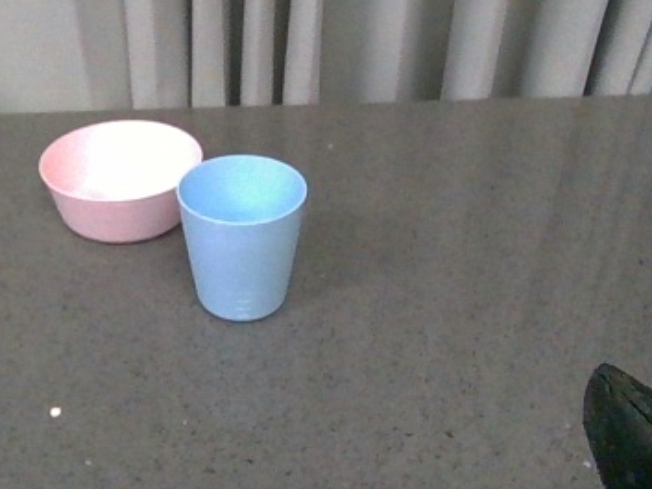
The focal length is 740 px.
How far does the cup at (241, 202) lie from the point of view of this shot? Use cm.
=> approximately 46.9 cm
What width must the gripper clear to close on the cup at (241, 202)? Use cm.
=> approximately 6.5 cm
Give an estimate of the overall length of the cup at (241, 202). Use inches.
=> approximately 4.0 in
